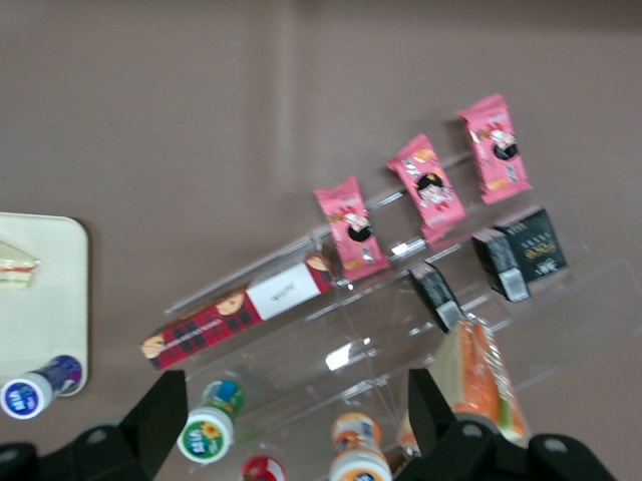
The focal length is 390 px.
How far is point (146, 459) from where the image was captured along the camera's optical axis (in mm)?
109

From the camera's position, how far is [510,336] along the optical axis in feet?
1.81

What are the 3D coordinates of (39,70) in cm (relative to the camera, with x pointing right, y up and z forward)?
(-39.5, 23.6, 52.9)

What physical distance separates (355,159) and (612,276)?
15.67 inches

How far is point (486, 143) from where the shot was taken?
0.46 meters

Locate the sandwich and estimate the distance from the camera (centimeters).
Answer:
(15,270), 55.7 centimeters

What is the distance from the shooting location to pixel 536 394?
56.2 centimetres

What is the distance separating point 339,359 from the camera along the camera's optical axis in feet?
1.83

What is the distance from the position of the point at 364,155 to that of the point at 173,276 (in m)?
0.32

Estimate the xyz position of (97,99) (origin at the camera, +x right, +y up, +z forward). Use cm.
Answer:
(-31.6, 19.7, 53.1)

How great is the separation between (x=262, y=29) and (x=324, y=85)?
112mm

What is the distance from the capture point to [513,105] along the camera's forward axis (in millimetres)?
520

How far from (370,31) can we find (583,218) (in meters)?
0.39

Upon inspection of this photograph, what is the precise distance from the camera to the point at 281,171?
1.759 feet

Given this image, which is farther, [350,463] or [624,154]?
[624,154]

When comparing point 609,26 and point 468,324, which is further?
point 609,26

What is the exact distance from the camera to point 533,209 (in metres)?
0.42

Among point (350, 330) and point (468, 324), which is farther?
point (350, 330)
